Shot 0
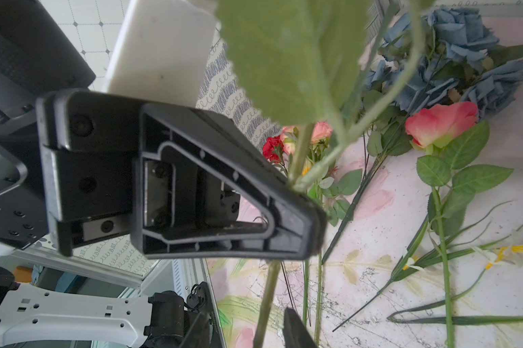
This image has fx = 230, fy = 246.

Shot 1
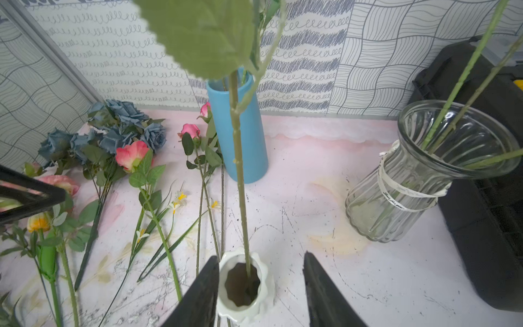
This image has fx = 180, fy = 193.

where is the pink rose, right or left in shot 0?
right
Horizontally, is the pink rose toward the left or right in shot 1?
left
